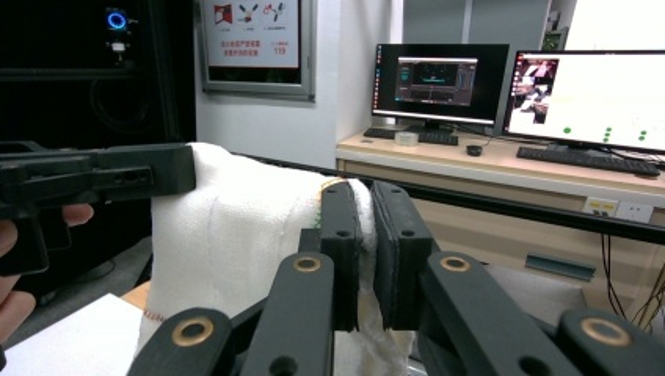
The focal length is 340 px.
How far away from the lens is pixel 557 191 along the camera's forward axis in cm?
115.7

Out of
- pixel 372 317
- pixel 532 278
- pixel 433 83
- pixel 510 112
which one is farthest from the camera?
pixel 532 278

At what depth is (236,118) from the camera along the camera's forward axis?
1.681 m

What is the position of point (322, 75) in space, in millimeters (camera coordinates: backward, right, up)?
(-1417, -40, 465)

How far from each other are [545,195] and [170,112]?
5.024 ft

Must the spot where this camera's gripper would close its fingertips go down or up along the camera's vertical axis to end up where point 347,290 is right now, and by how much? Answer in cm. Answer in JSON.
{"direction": "down", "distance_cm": 1.8}

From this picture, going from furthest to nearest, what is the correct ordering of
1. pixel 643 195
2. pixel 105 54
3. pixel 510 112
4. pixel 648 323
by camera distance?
1. pixel 510 112
2. pixel 105 54
3. pixel 648 323
4. pixel 643 195

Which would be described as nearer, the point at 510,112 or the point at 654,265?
the point at 654,265

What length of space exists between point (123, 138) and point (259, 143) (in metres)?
0.596

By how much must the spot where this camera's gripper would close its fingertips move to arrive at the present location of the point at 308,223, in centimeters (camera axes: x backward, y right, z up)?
(-1.6, -1.8, -0.7)

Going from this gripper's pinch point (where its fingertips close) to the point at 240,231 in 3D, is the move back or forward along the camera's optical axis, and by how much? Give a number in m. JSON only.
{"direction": "forward", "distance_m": 0.038}

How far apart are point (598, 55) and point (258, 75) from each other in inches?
53.59

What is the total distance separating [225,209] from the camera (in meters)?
0.155

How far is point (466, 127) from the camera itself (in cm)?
167.3

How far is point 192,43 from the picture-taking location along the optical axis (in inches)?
58.89

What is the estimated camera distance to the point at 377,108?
1802mm

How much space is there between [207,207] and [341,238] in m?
0.101

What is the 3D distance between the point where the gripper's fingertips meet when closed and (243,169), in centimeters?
8.0

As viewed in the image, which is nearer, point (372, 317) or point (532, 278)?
point (372, 317)

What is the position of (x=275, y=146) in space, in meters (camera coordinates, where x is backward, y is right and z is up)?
(-1.628, -0.270, 0.196)

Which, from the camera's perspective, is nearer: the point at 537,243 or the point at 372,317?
the point at 372,317

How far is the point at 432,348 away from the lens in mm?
75

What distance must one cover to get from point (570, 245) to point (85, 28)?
1966mm

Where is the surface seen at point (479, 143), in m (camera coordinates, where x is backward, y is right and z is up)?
(-1.549, 0.671, 0.202)

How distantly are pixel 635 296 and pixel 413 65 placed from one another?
126.5cm

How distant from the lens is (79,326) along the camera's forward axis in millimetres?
610

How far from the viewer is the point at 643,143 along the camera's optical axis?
4.166 feet
